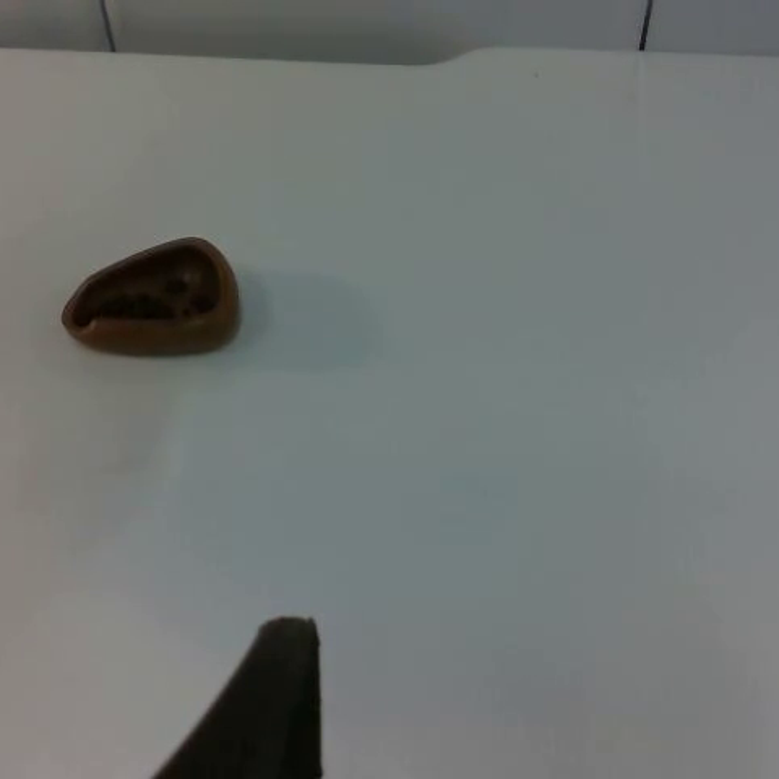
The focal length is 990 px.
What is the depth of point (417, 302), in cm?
55.5
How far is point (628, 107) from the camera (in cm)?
66.9
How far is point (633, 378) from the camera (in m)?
0.51
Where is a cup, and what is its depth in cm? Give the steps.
Position in the image: (154, 299)
Opposite edges: (68, 301), (240, 295)
Apparent span = √((240 − 68)² + (301 − 295)²) = 172 px
Actual span ≈ 9.0 cm
Depth = focal length × actual span ÷ apparent span = 990 × 9.0 ÷ 172 = 51.8 cm
